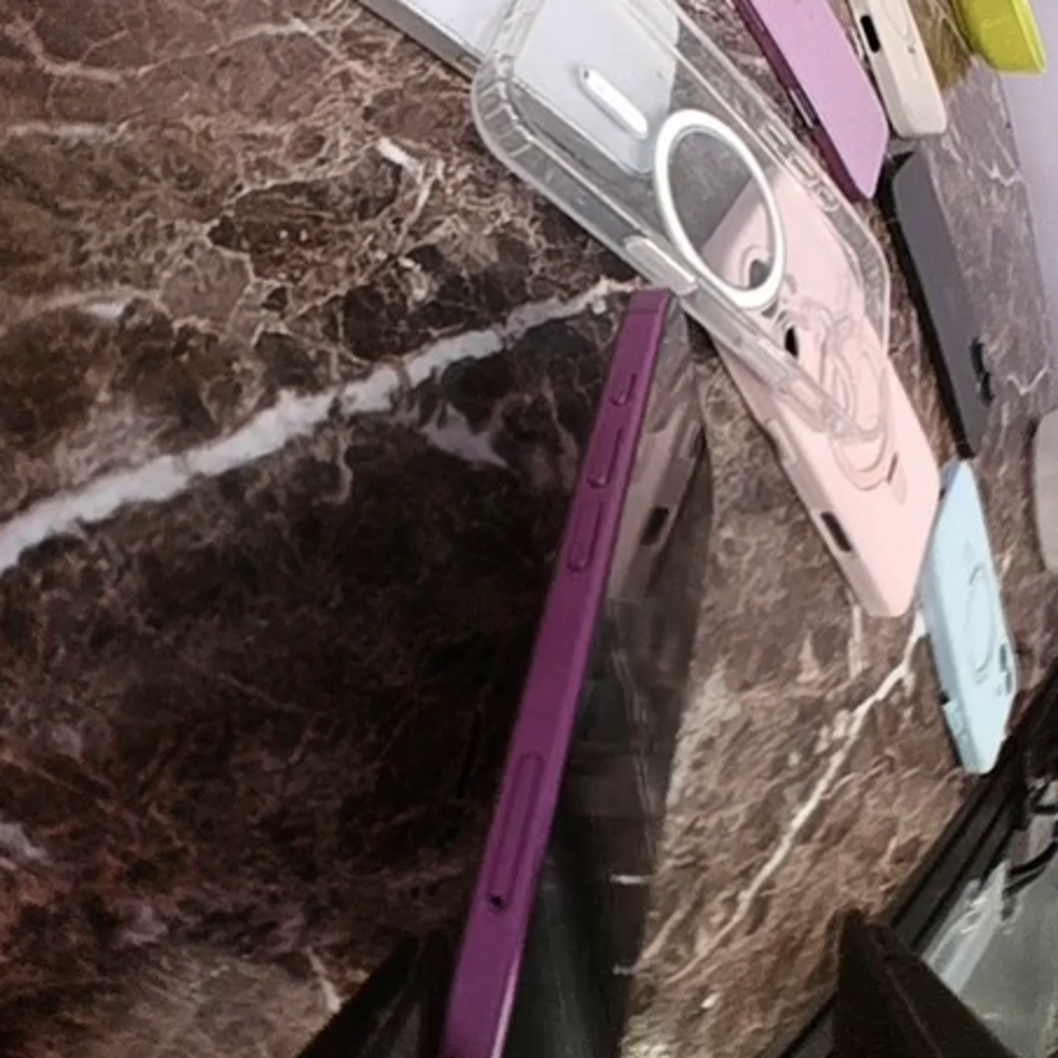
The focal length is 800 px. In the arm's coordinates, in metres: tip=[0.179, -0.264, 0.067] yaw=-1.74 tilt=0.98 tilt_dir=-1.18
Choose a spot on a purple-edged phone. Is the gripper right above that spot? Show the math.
Purple-edged phone: pixel (792, 22)
Where the gripper would land: (649, 968)
Gap right in the picture ≈ 0.152 m
Gap up in the picture ≈ 0.249 m
Picture right, in the arm's axes = (cos(yaw), sin(yaw)) = (cos(-1.74), sin(-1.74)) = (-0.168, -0.986)
Picture up, in the arm's axes = (-sin(yaw), cos(yaw)) = (0.986, -0.168)
Move = gap right × picture right + gap up × picture up = 0.152 × (-0.168, -0.986) + 0.249 × (0.986, -0.168) = (0.220, -0.192) m
Target = tip + move = (0.179, -0.264) + (0.220, -0.192) = (0.399, -0.456) m
Length of the move = √(0.220² + (-0.192)²) = 0.292 m
Lined up (within 0.02 m)? 0.292 ≥ 0.02, so no
